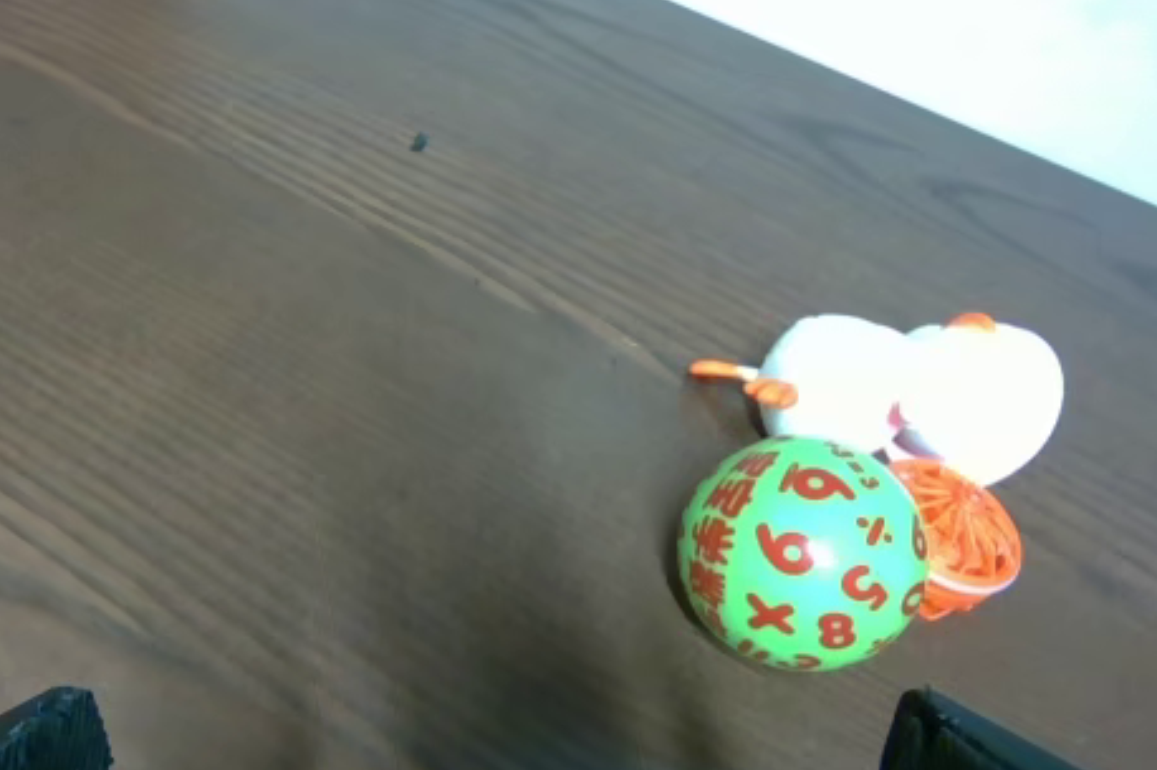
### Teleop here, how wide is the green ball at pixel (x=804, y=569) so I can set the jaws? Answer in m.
0.062 metres.

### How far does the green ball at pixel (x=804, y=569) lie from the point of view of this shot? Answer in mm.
204 millimetres.

